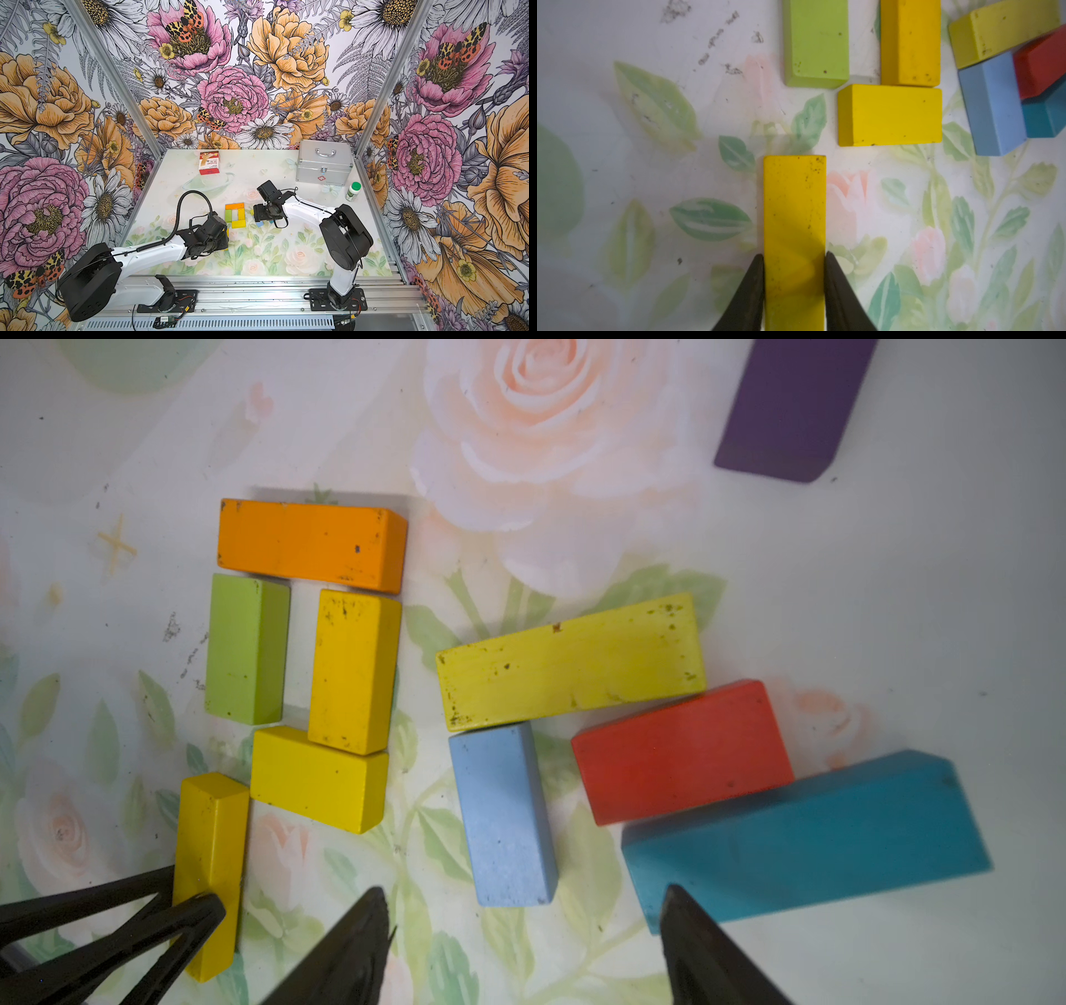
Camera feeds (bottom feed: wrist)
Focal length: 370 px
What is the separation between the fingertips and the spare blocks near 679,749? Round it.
approximately 6 cm

